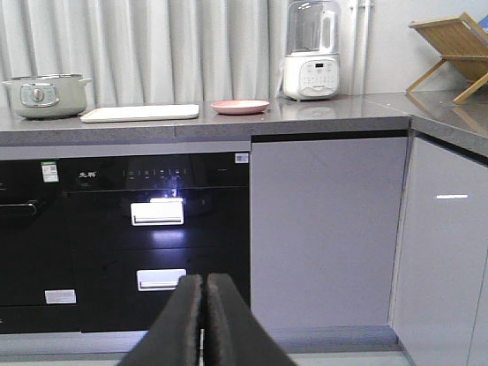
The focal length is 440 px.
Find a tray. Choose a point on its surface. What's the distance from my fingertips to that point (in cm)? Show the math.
Where the fingertips would meet: pixel (204, 308), depth ≈ 12.0 cm
Tray: pixel (139, 113), depth ≈ 145.4 cm
Ahead = object depth − fingertip depth = 145.4 − 12.0 = 133.4 cm
Right of the fingertips ≈ -21.3 cm
Down from the fingertips ≈ -31.6 cm
Distance = √(ahead² + right² + down²) = √(133.4² + (-21.3)² + (-31.6)²) = 138.7 cm
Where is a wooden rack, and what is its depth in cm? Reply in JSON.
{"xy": [453, 53], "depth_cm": 160.6}
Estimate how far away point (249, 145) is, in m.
1.300
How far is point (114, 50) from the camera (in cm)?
183.4
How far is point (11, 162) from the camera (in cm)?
133.1
